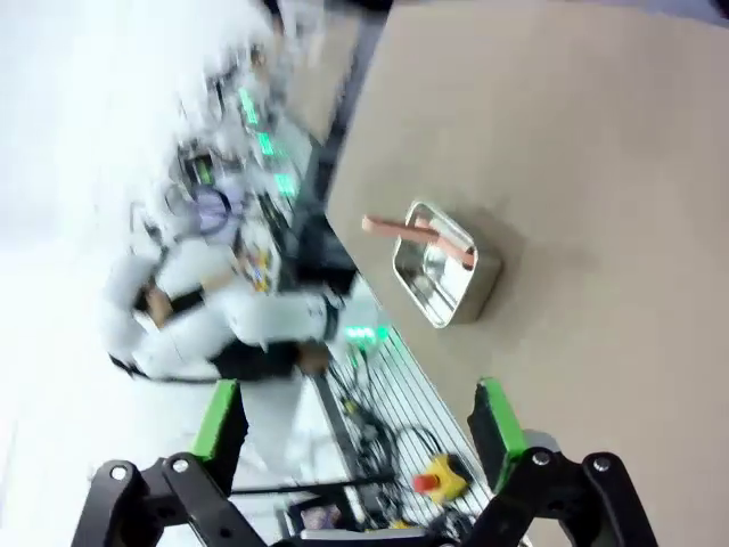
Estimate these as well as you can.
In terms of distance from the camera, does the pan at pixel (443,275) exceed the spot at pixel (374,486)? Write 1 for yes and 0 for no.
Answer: 0
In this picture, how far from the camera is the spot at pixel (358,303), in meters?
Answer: The spot at pixel (358,303) sits about 1.111 meters away.
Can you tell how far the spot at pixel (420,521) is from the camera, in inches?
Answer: That's 32.9 inches.
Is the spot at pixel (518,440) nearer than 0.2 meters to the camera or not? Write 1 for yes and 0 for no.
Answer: 1
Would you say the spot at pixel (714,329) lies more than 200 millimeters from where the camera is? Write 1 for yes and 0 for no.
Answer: 1
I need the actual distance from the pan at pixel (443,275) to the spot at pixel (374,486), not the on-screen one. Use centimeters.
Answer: Roughly 67.7 centimeters.
